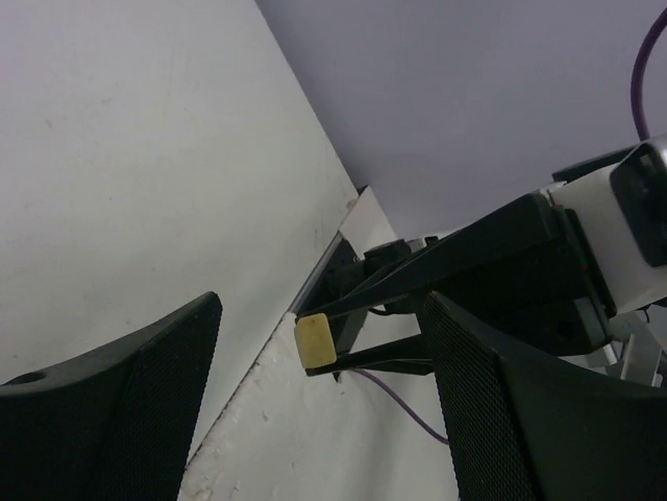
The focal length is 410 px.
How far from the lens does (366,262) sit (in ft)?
1.665

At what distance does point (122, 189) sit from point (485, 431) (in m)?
0.342

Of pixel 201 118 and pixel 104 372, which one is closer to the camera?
pixel 104 372

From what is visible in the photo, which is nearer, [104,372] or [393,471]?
[104,372]

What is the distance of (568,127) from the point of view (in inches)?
25.58

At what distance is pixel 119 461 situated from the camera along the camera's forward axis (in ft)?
0.277

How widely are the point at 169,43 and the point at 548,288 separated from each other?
0.463 meters

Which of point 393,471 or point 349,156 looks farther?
point 349,156

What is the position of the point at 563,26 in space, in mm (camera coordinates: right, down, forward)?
(327, -332, 589)

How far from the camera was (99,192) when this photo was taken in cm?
32.2

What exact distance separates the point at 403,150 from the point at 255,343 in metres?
0.477

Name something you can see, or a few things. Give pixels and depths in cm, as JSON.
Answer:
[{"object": "eraser", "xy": [315, 342], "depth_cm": 18.0}]

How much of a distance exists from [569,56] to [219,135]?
527 mm

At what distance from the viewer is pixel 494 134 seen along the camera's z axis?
0.688 metres

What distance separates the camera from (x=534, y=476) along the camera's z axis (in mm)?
75

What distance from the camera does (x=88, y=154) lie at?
12.73 inches

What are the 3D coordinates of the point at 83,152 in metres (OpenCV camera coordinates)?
(-0.205, -0.080, 0.321)

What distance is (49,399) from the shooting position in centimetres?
6.4
